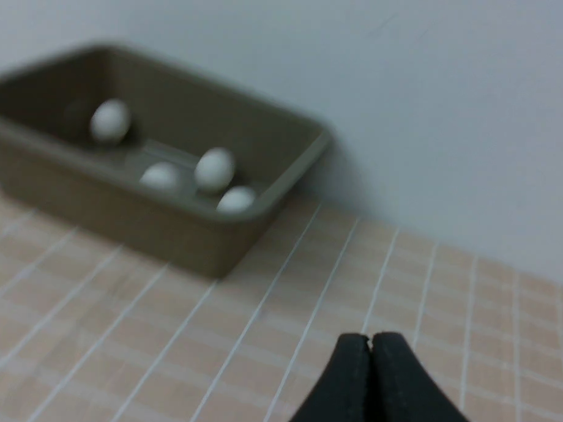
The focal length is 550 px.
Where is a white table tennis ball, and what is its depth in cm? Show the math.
Location: (213, 173)
Edge pixels: (214, 148), (214, 192)
Span in the image = 192 - 148 = 44 px
True span: about 5.0 cm
Distance = focal length * true span / span in the image = 550 * 5.0 / 44 = 62.5 cm
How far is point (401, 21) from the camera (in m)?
0.544
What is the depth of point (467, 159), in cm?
59.9
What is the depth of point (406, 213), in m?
0.652
